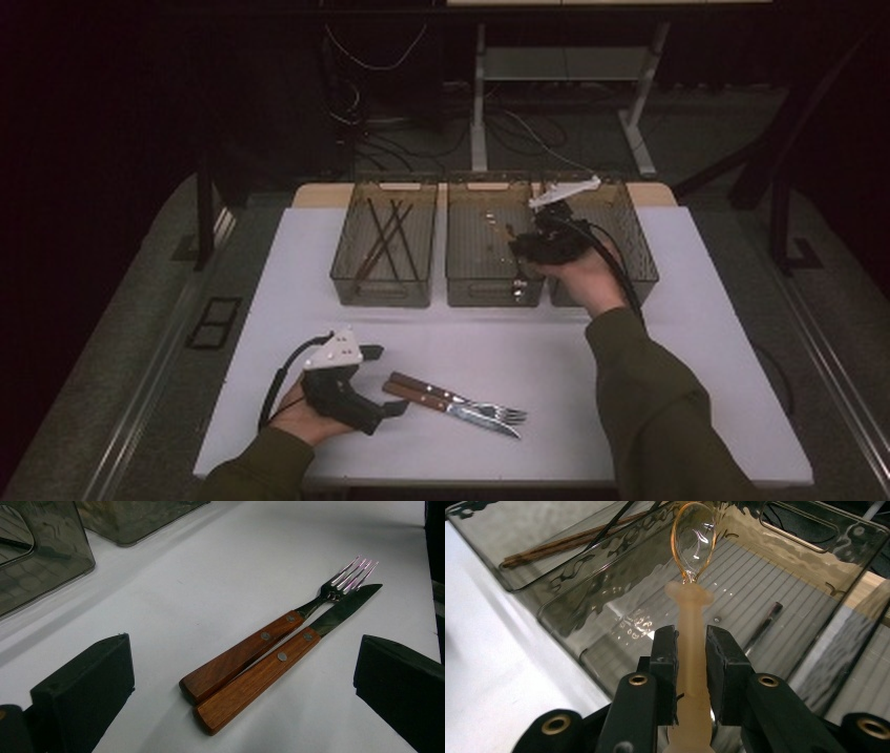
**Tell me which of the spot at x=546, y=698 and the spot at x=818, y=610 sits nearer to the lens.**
That's the spot at x=546, y=698.

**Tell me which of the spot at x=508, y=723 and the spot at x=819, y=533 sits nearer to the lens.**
That's the spot at x=508, y=723.

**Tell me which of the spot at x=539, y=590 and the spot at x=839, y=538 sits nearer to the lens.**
That's the spot at x=539, y=590.

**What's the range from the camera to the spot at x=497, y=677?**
0.216 metres from the camera.

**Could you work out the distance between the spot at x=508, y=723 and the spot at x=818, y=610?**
Looks like 0.318 metres.

